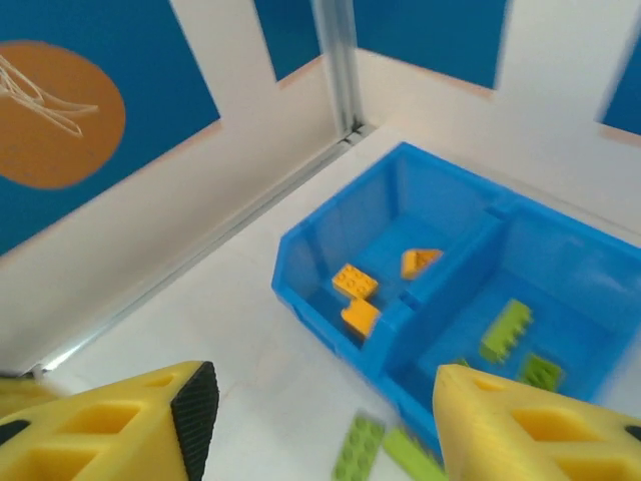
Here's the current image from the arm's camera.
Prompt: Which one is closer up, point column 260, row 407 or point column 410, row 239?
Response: point column 260, row 407

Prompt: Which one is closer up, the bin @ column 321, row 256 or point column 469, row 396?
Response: point column 469, row 396

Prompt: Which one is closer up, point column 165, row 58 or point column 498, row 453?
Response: point column 498, row 453

